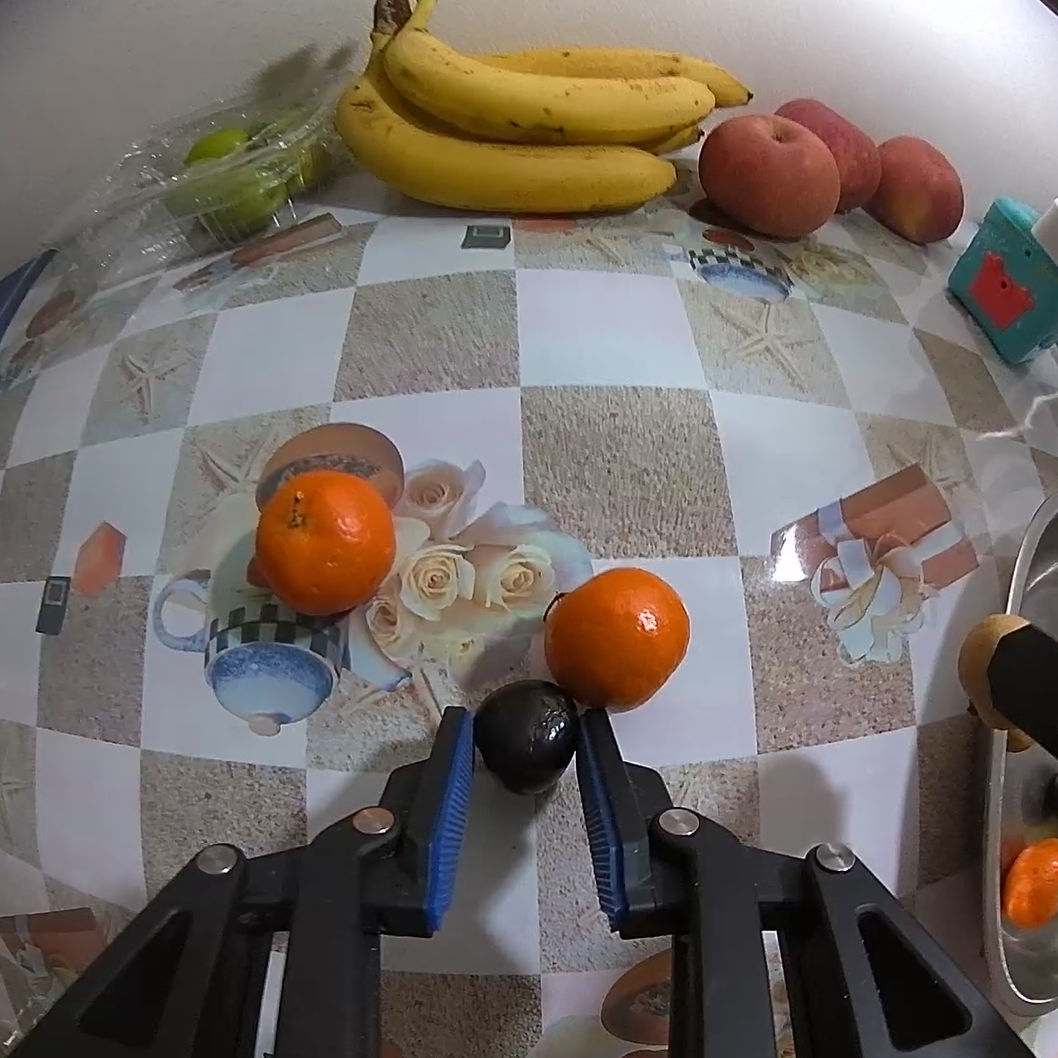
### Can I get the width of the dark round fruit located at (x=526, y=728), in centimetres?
2.6cm wide.

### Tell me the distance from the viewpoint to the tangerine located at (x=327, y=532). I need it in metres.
0.124m, roughly.

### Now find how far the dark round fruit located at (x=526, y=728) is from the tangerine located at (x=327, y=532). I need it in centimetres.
Around 6.8cm.

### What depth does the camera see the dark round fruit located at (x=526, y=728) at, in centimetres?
Depth: 11.9cm.

